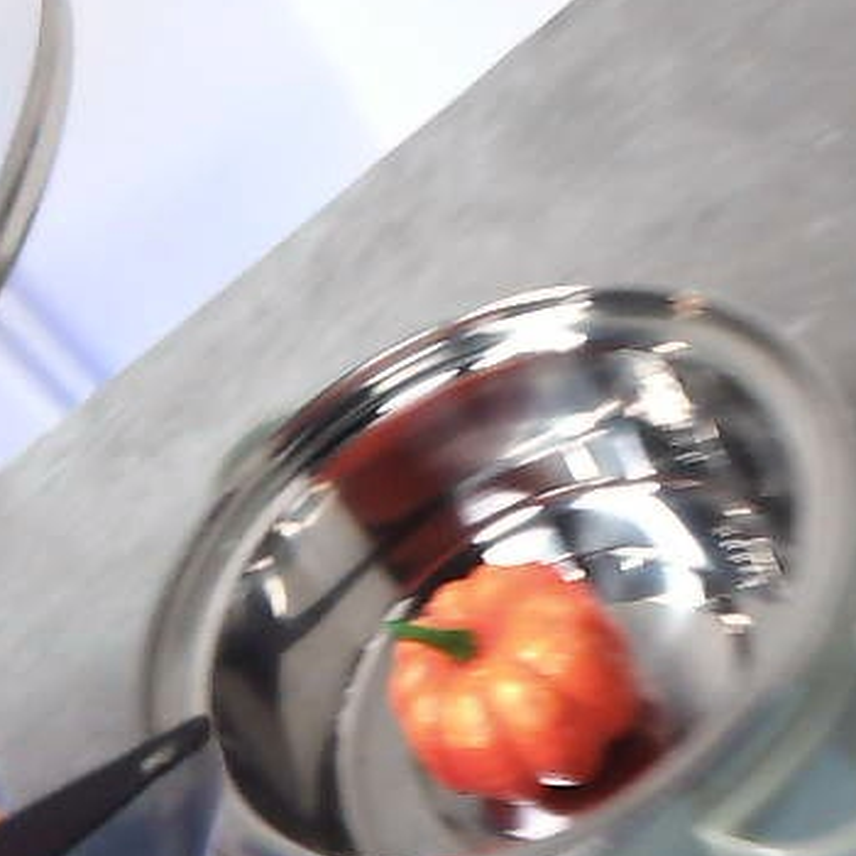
Is the pumpkin on the gripper's right or left side? left
What's the remaining forward stroke to the pumpkin? [meters] 0.184 m
